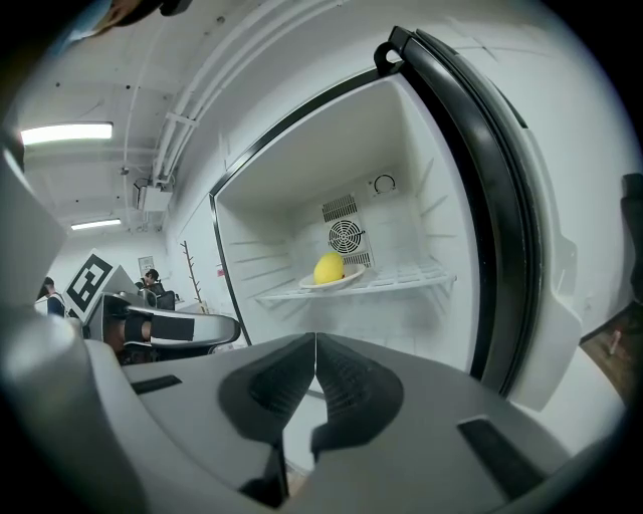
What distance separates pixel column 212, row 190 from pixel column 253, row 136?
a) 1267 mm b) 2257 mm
a
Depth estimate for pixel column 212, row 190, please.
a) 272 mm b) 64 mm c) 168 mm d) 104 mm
a
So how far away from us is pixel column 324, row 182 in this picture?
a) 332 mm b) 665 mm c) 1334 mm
a
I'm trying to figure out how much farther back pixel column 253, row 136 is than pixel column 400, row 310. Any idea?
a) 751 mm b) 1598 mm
a
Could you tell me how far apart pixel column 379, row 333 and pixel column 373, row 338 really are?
21 mm
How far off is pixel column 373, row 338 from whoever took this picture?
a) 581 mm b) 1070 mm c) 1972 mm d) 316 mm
d
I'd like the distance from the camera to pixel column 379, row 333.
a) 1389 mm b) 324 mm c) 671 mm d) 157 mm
b
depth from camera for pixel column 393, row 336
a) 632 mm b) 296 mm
b
